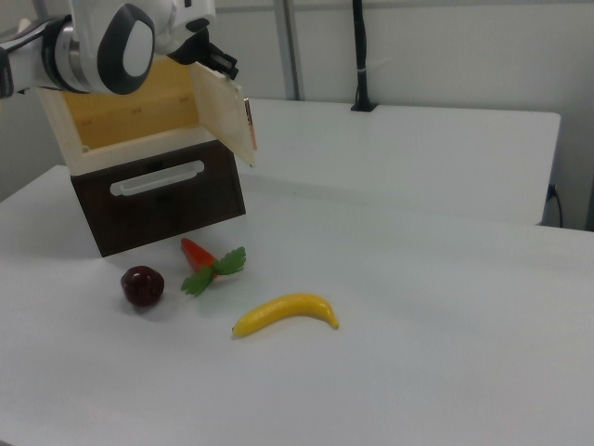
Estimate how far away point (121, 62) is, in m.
0.712
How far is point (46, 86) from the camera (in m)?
0.774
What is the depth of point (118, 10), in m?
0.710
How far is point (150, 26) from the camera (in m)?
0.745
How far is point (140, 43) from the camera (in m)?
0.729
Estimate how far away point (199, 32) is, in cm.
85.6
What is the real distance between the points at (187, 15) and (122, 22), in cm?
11.3
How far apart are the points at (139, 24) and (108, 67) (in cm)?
7.1
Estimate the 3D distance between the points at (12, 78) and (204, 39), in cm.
28.5
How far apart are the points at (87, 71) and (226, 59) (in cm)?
26.0
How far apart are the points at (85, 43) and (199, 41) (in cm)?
20.0
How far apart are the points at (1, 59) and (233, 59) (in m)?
0.341
